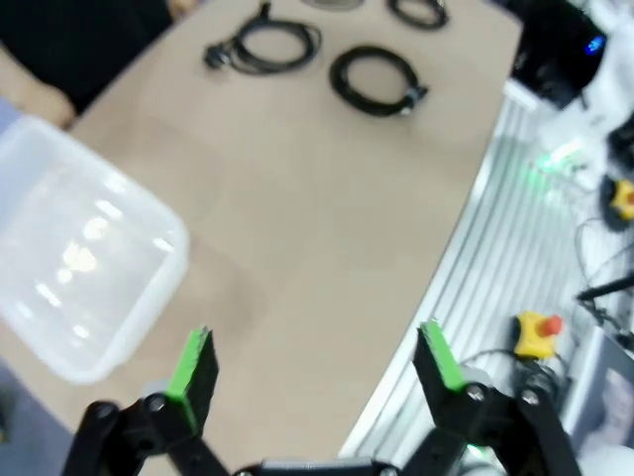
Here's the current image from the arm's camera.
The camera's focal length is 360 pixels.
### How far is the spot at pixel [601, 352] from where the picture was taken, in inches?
About 21.9 inches.

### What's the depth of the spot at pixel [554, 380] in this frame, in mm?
Roughly 590 millimeters from the viewpoint.

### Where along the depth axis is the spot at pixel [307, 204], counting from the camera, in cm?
Its depth is about 48.1 centimeters.

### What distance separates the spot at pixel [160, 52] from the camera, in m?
Roughly 0.532 meters.

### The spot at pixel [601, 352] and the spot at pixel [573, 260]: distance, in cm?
roughly 22.6 centimeters

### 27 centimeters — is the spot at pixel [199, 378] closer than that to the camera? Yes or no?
Yes

